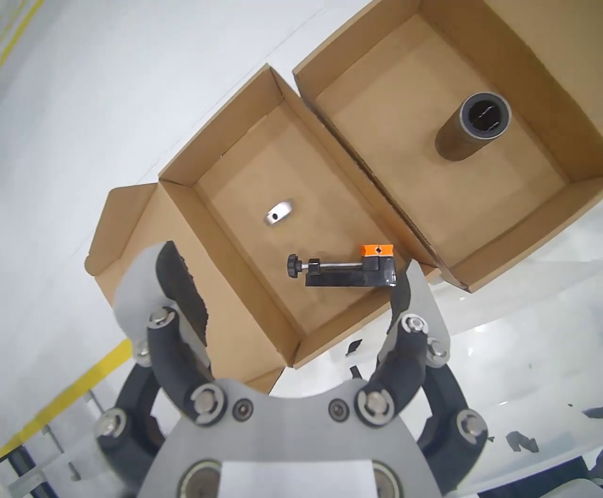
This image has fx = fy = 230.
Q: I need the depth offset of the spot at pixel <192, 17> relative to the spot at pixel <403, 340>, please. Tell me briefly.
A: Around 91.1 cm deeper.
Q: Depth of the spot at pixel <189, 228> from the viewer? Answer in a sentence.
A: I'd estimate 30.8 cm.
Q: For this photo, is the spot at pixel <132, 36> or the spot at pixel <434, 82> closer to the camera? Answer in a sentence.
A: The closer one is the spot at pixel <434, 82>.
